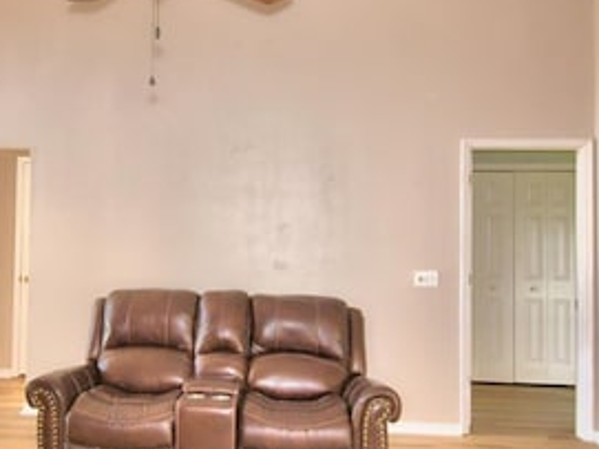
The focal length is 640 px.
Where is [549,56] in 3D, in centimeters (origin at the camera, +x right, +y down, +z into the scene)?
(172, -119, 476)

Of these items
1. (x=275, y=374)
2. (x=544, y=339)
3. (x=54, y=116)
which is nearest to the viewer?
(x=275, y=374)

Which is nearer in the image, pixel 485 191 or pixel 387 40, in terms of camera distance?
pixel 387 40

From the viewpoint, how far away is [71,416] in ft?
10.8

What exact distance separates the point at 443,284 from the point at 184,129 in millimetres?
2168

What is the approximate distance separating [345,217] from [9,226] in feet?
11.2

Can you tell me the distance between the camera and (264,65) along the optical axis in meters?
4.69

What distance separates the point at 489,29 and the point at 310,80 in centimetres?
130

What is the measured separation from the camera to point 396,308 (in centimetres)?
471

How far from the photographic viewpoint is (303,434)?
10.7ft

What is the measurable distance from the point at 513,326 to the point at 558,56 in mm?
2714

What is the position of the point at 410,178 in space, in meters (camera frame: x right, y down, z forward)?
(0.76, -0.34, 4.72)

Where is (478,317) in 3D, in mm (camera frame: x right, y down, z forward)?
(1657, 878, 6432)

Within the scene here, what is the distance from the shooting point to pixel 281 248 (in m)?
4.68

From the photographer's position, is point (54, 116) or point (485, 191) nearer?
point (54, 116)

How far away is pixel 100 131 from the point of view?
15.3ft

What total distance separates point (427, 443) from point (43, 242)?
3.08 m

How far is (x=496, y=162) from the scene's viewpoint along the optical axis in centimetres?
642

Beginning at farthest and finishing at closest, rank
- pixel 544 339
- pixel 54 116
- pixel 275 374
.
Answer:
pixel 544 339 > pixel 54 116 > pixel 275 374

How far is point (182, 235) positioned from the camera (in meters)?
4.66

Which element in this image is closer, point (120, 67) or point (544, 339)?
point (120, 67)

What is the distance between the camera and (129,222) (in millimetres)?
4655

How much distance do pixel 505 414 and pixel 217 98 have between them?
3328mm
